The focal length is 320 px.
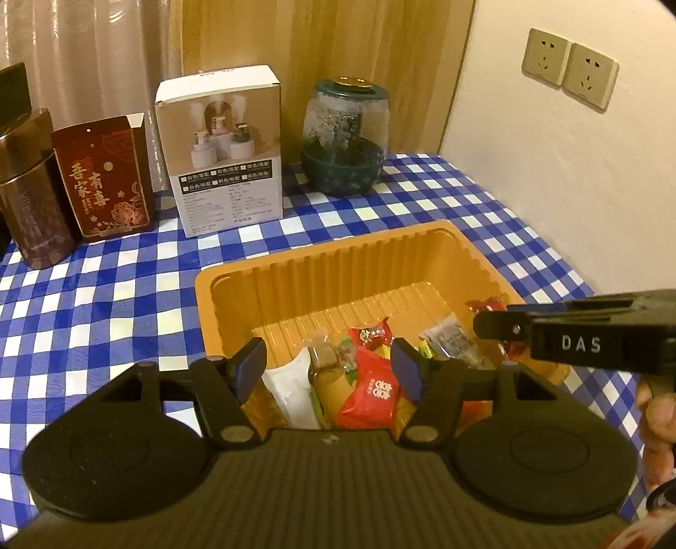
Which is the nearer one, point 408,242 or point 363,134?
point 408,242

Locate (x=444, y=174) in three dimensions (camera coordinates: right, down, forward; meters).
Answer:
(0.223, -0.180, 0.565)

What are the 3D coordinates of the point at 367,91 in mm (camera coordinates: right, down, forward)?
(50, -233, 370)

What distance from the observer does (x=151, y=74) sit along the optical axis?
34.63 inches

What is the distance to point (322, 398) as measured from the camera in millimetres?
245

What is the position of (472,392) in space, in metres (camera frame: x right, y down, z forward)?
(0.043, 0.038, 0.083)

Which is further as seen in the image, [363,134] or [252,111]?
[363,134]

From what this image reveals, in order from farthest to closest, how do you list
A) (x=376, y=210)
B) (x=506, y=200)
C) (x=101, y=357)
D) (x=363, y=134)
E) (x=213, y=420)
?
1. (x=506, y=200)
2. (x=376, y=210)
3. (x=363, y=134)
4. (x=101, y=357)
5. (x=213, y=420)

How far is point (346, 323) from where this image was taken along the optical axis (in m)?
0.307

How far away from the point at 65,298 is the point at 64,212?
118mm

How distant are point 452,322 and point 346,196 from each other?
0.255 meters

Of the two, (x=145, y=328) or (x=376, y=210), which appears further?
(x=376, y=210)

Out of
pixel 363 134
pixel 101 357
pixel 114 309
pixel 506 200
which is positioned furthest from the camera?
pixel 506 200

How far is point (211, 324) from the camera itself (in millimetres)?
217

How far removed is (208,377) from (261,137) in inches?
11.67

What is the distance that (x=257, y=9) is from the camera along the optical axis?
312 mm

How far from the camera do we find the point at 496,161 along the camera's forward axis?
1.669 ft

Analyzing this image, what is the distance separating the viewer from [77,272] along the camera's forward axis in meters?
0.303

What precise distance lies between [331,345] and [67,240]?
0.373 meters

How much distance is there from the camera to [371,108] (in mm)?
368

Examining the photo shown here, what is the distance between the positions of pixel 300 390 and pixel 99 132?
1.107 feet

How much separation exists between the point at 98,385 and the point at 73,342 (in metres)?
0.065

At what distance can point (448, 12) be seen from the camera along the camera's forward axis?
39.9 centimetres
